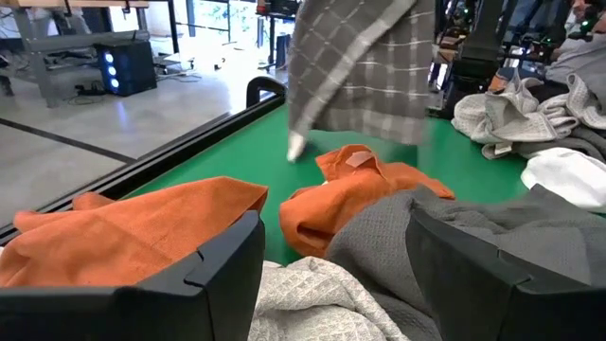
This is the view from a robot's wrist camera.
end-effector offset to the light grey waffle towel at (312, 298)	1 cm left; 9 cm down; 6 cm forward
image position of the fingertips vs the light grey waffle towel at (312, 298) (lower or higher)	higher
